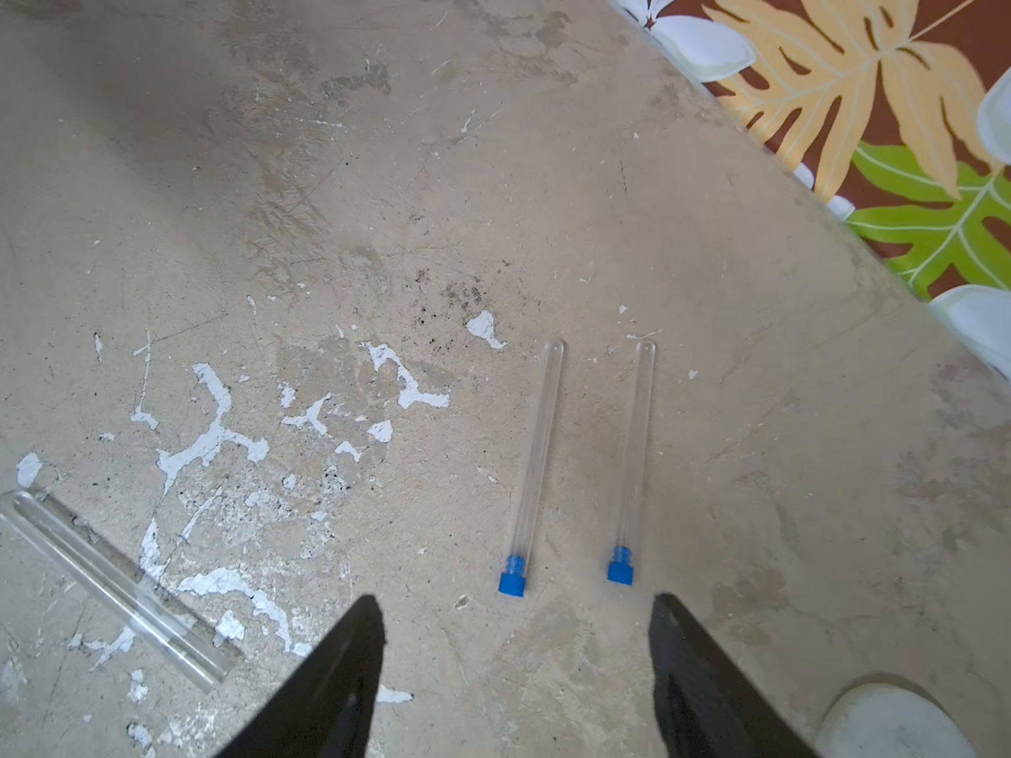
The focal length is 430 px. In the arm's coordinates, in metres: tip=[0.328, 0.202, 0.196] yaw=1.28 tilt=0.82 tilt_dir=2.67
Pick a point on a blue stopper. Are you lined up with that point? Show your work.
Blue stopper: at (621, 572)
Where the gripper would land if it went straight down: (463, 568)
Error right in the image ≈ 0.098 m
Error up in the image ≈ -0.002 m
Image right, in the arm's axes = (cos(yaw), sin(yaw)) = (cos(1.28), sin(1.28)) = (0.287, 0.958)
Image up, in the arm's axes = (-sin(yaw), cos(yaw)) = (-0.958, 0.287)
Move = error right · image right + error up · image up = 0.098 · (0.287, 0.958) + (-0.002) · (-0.958, 0.287) = (0.030, 0.093) m
Goal = tip + move = (0.328, 0.202) + (0.030, 0.093) = (0.358, 0.295) m
Length of the move = √(0.030² + 0.093²) = 0.098 m
Lined up (within 0.02 m)? 0.098 ≥ 0.02, so no
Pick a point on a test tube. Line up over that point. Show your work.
Test tube: at (512, 585)
Where the gripper would land if it went straight down: (463, 568)
Error right in the image ≈ 0.029 m
Error up in the image ≈ -0.009 m
Image right, in the arm's axes = (cos(yaw), sin(yaw)) = (cos(1.28), sin(1.28)) = (0.287, 0.958)
Image up, in the arm's axes = (-sin(yaw), cos(yaw)) = (-0.958, 0.287)
Move = error right · image right + error up · image up = 0.029 · (0.287, 0.958) + (-0.009) · (-0.958, 0.287) = (0.017, 0.025) m
Goal = tip + move = (0.328, 0.202) + (0.017, 0.025) = (0.345, 0.227) m
Length of the move = √(0.017² + 0.025²) = 0.030 m
Lined up to begin with (within 0.02 m)? 0.030 ≥ 0.02, so no
